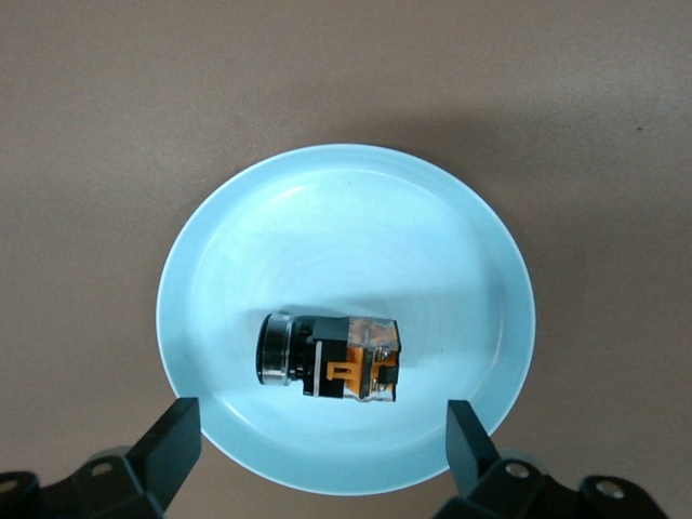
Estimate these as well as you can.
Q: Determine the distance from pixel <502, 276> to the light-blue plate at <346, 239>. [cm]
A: They're about 7.8 centimetres apart.
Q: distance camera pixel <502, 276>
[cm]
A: I'd say 20.3 centimetres.
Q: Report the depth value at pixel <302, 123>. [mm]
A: I'd say 200 millimetres.
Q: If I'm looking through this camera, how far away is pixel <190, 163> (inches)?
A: Pixel <190, 163> sits about 8.1 inches away.
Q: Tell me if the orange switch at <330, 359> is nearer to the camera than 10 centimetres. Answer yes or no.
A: no
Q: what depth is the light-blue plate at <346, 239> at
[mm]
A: Close to 209 millimetres.
